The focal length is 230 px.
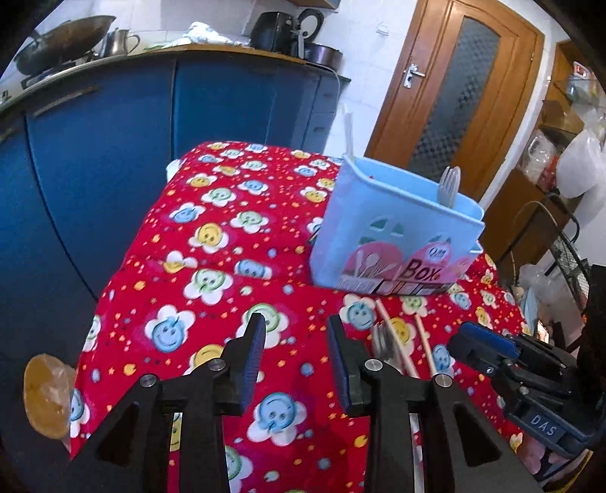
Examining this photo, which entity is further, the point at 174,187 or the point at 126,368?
the point at 174,187

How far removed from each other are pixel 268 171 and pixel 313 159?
11.8 centimetres

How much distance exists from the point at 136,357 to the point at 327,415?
14.3cm

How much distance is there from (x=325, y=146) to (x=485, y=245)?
1270 mm

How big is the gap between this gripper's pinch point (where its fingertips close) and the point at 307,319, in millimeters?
59

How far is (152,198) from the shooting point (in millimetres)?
560

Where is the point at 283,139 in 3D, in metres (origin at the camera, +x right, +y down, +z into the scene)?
(-0.068, -0.585, 1.030)

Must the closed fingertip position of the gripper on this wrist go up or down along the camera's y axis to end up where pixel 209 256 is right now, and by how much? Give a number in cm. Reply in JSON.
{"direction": "up", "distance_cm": 3.8}

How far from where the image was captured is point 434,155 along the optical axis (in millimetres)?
1209

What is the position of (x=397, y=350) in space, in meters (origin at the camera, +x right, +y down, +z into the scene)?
(0.081, 0.074, 0.169)

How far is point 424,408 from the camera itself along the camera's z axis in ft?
0.198

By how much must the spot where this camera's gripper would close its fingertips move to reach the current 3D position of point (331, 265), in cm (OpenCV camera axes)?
(3.0, -3.0, 7.5)

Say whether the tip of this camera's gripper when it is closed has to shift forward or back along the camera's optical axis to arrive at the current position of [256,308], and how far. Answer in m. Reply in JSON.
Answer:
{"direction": "forward", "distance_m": 0.054}

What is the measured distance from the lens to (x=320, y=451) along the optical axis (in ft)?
0.386

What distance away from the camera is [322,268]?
215mm

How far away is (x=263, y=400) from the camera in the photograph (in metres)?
0.137

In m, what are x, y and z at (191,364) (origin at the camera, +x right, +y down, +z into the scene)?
(-0.075, 0.073, 0.140)

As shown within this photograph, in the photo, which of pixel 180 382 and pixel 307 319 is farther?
pixel 307 319

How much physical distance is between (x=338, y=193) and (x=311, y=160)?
0.842 ft

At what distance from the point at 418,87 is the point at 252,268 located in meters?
1.504

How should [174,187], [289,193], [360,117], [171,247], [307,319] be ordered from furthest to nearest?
[360,117], [289,193], [174,187], [171,247], [307,319]

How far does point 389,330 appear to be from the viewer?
0.182m

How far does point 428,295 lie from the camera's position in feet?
0.797

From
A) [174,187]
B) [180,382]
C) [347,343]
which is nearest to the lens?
[180,382]

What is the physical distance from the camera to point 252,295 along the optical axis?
0.628 ft

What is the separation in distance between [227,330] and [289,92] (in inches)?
39.91

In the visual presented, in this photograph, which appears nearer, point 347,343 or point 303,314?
point 347,343
